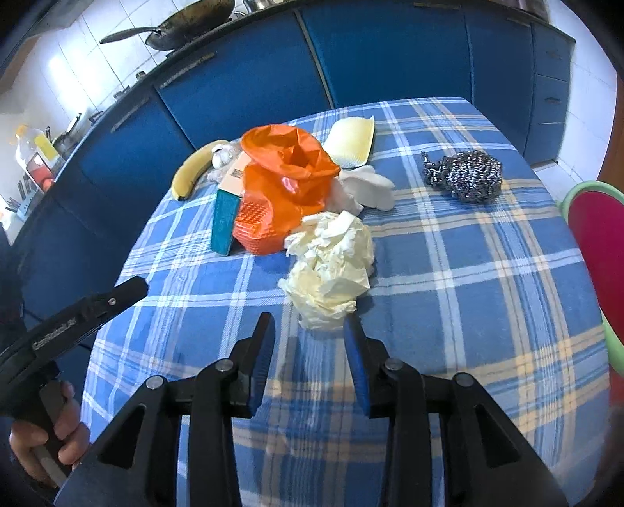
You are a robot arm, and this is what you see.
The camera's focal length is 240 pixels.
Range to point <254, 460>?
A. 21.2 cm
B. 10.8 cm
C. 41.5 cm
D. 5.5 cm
B
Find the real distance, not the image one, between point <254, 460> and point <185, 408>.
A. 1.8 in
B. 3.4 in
B
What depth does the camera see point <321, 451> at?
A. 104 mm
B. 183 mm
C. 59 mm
A
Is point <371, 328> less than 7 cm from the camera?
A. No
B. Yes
A
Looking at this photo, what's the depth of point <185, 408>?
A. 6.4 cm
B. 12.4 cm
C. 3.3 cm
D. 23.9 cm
A
